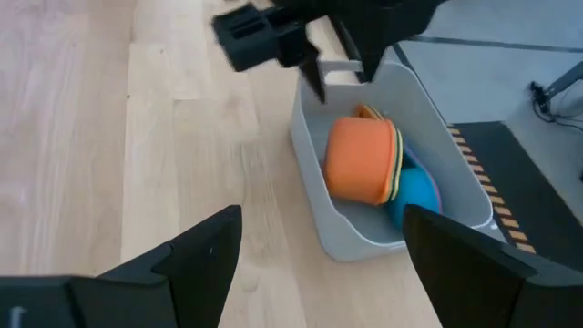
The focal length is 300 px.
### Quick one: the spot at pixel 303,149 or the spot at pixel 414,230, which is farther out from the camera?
spot at pixel 303,149

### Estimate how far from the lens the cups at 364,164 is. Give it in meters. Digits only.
0.256

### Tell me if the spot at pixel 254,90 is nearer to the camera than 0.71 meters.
Yes

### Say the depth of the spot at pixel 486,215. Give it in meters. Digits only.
0.242

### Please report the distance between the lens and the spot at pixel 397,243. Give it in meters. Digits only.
0.245

